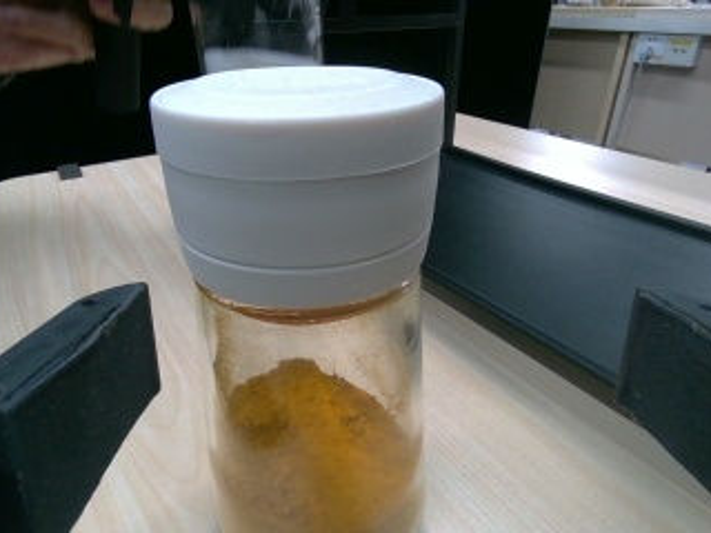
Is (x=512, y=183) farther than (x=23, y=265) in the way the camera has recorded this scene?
Yes

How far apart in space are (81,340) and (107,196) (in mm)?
432

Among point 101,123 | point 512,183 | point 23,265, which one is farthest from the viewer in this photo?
point 101,123

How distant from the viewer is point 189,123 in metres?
0.086

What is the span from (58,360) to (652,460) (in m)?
0.223

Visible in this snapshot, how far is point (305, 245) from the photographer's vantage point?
0.304ft

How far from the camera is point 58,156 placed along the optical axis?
1.161m

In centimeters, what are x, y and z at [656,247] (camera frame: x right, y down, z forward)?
(21.1, -1.3, 34.5)

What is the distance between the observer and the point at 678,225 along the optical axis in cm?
36.4

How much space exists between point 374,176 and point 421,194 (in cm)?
1.5

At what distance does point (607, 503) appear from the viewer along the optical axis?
186 mm

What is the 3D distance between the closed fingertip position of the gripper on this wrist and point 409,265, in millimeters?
11

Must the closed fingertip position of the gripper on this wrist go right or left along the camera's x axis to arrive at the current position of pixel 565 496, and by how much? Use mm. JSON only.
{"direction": "right", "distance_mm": 76}

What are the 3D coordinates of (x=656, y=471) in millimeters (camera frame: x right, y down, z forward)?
(122, 83, 198)

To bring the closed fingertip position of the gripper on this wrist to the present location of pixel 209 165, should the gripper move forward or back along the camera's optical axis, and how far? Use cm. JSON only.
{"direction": "back", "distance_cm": 2.5}

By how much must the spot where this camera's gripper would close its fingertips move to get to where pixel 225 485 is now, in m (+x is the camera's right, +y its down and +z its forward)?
(-0.043, 0.058, 0.027)

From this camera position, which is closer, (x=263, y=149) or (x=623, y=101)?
(x=263, y=149)

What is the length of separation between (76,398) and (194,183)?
4.3cm

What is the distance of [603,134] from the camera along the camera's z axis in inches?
63.95

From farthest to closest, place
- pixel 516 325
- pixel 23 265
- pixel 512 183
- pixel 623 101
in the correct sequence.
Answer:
pixel 623 101
pixel 512 183
pixel 23 265
pixel 516 325

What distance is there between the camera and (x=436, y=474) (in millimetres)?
197

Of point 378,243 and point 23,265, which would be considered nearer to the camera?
point 378,243

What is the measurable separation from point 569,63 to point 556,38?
0.098 meters

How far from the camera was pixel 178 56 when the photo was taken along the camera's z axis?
119.6 centimetres

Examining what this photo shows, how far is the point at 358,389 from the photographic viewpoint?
0.117m

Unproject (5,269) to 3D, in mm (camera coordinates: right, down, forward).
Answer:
(-248, 2, 331)
